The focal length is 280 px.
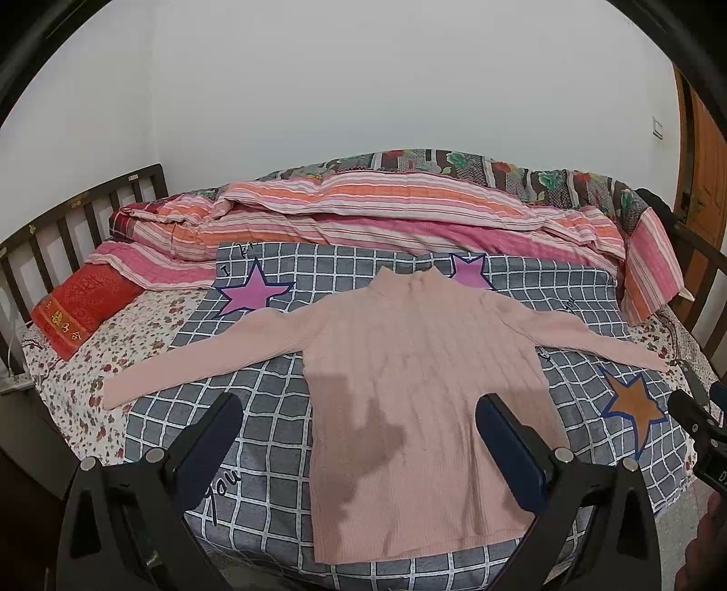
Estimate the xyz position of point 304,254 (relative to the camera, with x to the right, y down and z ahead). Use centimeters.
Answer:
(-11.8, -13.1, 59.0)

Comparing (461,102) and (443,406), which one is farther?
(461,102)

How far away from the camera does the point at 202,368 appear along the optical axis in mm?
385

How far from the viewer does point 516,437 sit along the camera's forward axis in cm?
7.4

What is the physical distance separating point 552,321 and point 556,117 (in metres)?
0.646

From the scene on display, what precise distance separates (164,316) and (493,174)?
0.888 metres

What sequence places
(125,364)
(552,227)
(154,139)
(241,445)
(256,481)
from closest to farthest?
(256,481) → (241,445) → (125,364) → (552,227) → (154,139)

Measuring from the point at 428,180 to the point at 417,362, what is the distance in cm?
44.1

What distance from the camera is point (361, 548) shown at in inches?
8.30

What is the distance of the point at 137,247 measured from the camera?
636mm

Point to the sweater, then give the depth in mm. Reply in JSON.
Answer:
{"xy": [422, 387], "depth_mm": 355}

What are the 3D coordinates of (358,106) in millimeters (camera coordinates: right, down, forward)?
(-1, -613, 653)

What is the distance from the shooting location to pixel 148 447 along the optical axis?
0.901 ft

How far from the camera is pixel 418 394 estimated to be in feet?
1.127

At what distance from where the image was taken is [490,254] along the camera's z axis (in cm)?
55.9

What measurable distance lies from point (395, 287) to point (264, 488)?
428mm

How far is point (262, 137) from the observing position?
763 millimetres

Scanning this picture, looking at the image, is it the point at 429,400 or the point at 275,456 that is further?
the point at 429,400
